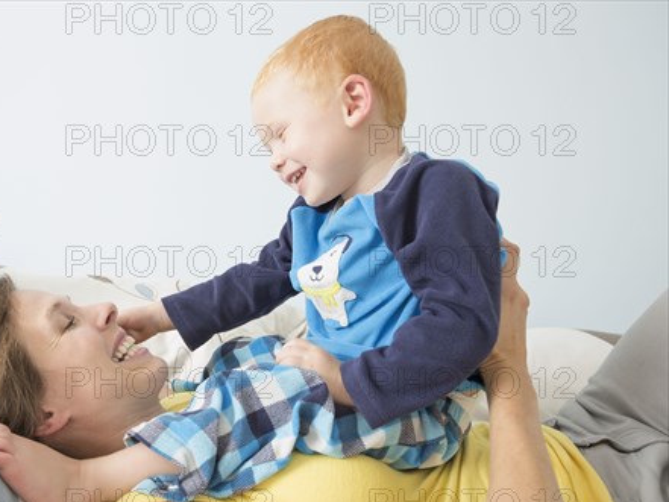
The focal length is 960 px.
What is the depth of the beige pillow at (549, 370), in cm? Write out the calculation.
Endpoints: (474, 420), (613, 346)
Physical size ≈ 32.3 cm
Apparent size = √((613 − 474)² + (420 − 346)²) = 157 px
Distance from the camera = focal length × physical size / apparent size = 960 × 32.3 / 157 = 197.5 cm
